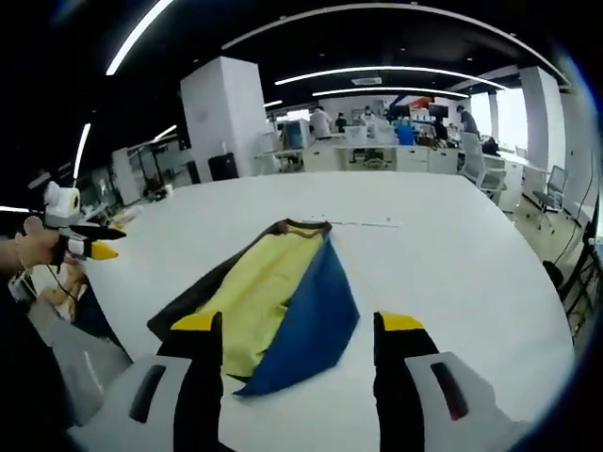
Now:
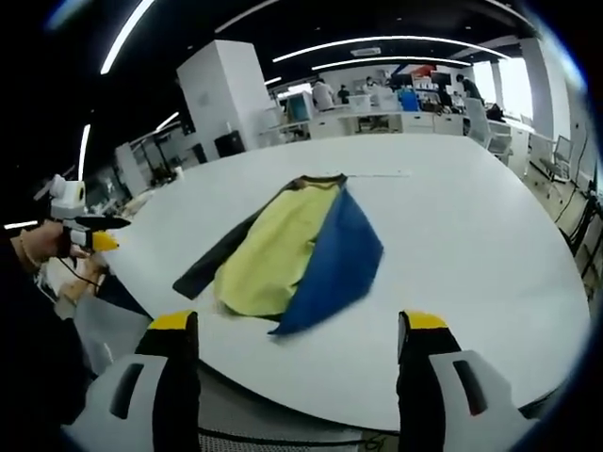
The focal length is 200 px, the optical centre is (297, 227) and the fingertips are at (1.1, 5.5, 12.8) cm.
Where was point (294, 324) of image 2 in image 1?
[262, 386]
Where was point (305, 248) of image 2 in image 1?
[277, 310]
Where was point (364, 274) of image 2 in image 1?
[336, 342]
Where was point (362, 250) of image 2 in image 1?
[337, 314]
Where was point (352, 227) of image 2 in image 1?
[331, 285]
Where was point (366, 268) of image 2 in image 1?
[340, 336]
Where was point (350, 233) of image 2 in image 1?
[328, 291]
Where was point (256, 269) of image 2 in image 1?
[228, 324]
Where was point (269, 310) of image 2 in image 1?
[237, 371]
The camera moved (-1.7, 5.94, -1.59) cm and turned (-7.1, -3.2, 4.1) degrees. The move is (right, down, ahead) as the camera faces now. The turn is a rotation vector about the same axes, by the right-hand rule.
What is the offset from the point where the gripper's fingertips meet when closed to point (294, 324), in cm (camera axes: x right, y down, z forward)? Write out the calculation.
Same point in image 1: (262, 386)
Lens distortion: too large to triangulate
Estimated depth ~ 22.4 cm
Right of the camera ~ -0.3 cm
Down from the camera ~ 11.8 cm
From the fingertips = (right, down, depth) - fingertips = (-0.3, 11.8, 22.4) - (1.1, 5.5, 12.8) = (-1.4, 6.3, 9.6) cm
Would closing now pinch that exact spot? no
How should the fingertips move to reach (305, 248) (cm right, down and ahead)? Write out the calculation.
Same point in image 1: (277, 310)
Lens distortion: too large to triangulate
Estimated depth ~ 32.9 cm
Right of the camera = (x - centre x) * depth / focal length = (305 - 297) * 32.9 / 200 = 1.3 cm
Down from the camera = (y - centre y) * depth / focal length = (248 - 227) * 32.9 / 200 = 3.5 cm
From the fingertips = (right, down, depth) - fingertips = (1.3, 3.5, 32.9) - (1.1, 5.5, 12.8) = (0.2, -2.0, 20.1) cm
Would closing now pinch that exact spot? no
